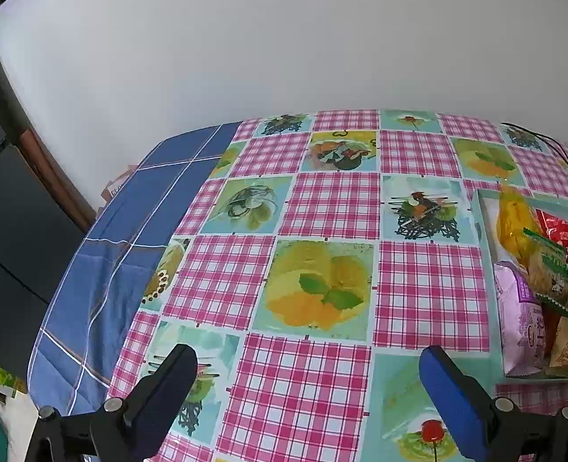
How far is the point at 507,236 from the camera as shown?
21.3 centimetres

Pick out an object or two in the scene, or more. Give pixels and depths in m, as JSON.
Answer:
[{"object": "blue cloth", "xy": [100, 275], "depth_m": 0.380}, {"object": "tray", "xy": [487, 213], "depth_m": 0.268}, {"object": "purple pack", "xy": [520, 320], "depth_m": 0.142}]

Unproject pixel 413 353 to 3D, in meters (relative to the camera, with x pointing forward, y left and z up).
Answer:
(0.200, -0.113, -0.105)

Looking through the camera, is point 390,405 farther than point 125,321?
No

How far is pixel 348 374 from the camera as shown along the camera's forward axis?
0.20 m

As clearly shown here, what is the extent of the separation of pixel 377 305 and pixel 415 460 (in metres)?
0.15

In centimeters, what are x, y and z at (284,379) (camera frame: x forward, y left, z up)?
(21.4, 0.2, -13.0)

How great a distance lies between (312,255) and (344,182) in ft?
0.42

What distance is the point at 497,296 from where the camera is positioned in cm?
17.8

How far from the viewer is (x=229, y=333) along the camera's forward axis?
0.853ft

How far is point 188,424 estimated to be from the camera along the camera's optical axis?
0.20m

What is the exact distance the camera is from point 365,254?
285 mm

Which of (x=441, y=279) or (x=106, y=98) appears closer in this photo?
(x=441, y=279)

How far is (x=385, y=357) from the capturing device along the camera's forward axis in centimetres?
20.5

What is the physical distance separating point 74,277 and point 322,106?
0.60 m

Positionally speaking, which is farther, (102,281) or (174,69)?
(174,69)

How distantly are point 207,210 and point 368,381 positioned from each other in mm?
325

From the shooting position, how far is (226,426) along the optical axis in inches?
7.60
